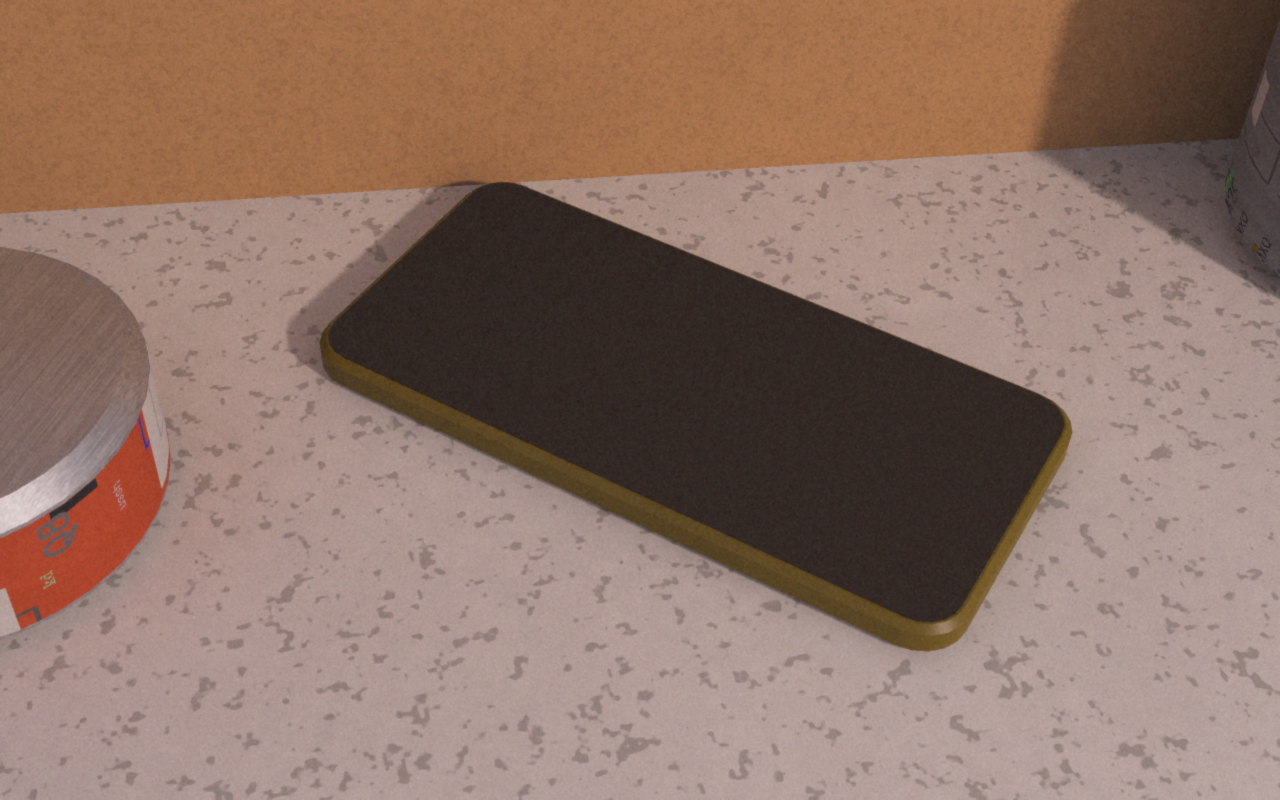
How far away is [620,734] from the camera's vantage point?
0.317 metres

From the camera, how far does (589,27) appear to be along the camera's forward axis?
40.0cm

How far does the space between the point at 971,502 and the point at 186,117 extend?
0.200 meters

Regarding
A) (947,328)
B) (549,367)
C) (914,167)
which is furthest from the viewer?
(914,167)

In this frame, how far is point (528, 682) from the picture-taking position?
12.78 inches

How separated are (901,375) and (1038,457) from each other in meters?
0.035

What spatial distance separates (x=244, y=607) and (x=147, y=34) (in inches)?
5.35

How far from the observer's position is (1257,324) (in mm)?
401

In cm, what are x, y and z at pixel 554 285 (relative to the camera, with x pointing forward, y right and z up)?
(39.1, -1.9, 2.6)

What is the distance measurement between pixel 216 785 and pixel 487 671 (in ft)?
0.174

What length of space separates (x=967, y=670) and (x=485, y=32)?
0.592 feet

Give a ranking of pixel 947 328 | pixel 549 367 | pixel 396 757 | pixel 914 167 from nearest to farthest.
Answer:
1. pixel 396 757
2. pixel 549 367
3. pixel 947 328
4. pixel 914 167

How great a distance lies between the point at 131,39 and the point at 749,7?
0.460ft

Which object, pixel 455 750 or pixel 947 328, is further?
pixel 947 328

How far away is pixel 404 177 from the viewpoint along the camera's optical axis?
0.424 metres

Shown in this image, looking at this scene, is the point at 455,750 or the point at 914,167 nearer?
the point at 455,750

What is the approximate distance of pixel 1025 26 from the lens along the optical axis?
417 millimetres

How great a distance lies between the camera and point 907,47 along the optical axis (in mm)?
416

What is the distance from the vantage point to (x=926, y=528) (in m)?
0.343

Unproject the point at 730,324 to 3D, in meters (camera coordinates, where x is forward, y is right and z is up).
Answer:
(0.383, 0.020, 0.017)

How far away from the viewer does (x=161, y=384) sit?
0.377 metres

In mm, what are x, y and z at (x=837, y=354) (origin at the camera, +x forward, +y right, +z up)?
(378, 43, 10)

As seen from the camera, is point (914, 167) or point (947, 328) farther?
point (914, 167)
